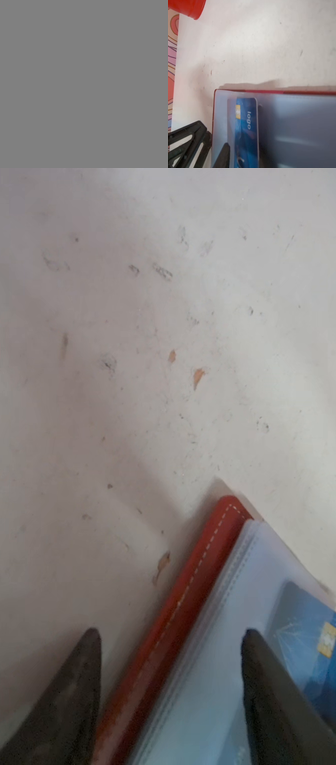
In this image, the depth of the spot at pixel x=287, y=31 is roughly 0.09 m.
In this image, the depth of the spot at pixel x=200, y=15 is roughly 0.24 m.
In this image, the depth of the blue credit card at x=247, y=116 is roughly 0.09 m.
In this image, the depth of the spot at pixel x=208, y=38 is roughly 0.20 m.
